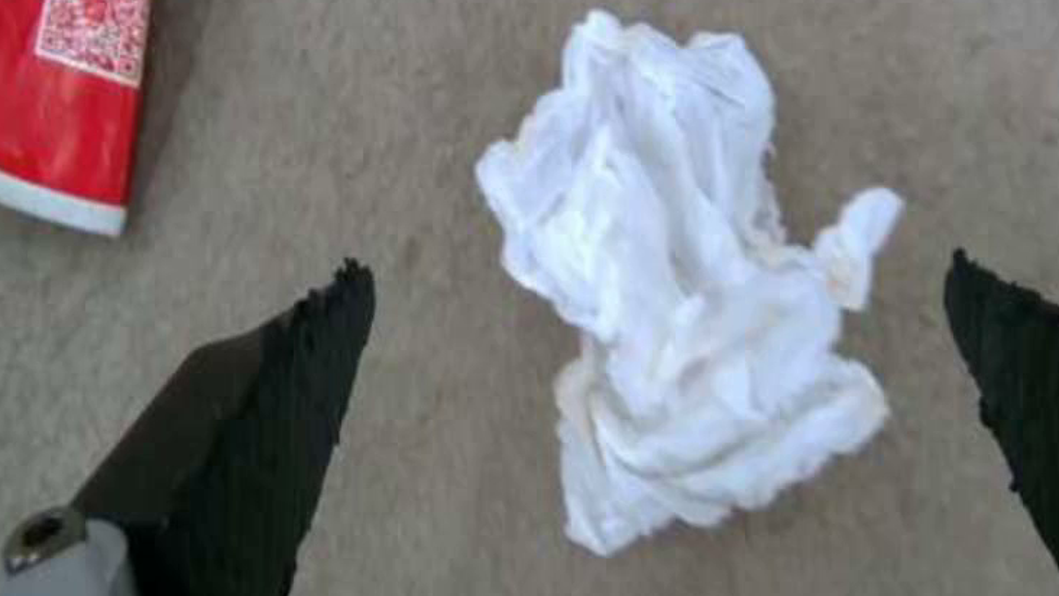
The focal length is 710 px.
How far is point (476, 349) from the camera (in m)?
0.191
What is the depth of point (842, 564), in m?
0.179
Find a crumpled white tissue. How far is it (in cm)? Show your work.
Location: (687, 279)
Edge pixels: (541, 298), (902, 206)
Span in pixels = sqrt((902 - 541)**2 + (298 - 206)**2) = 373 px
Actual span ~ 9.5 cm
Depth = focal length * actual span / span in pixels = 710 * 9.5 / 373 = 18.1 cm
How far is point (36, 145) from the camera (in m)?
0.191
